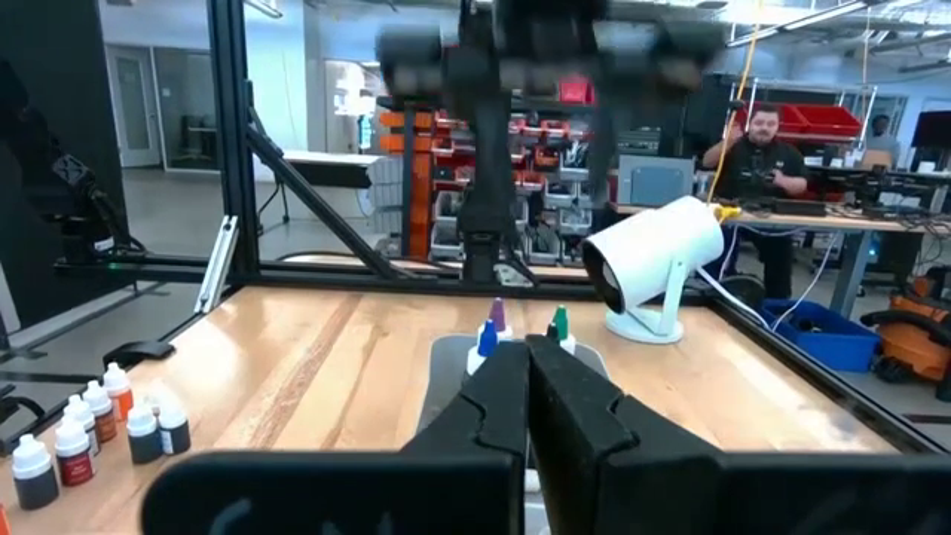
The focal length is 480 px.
distance from camera to the white cap at (31, 455)? Reply in plain English.
About 30.5 cm from the camera.
Determine the length of the white cap at (31, 455). Reply in plain English.
It comes to about 2.7 cm.
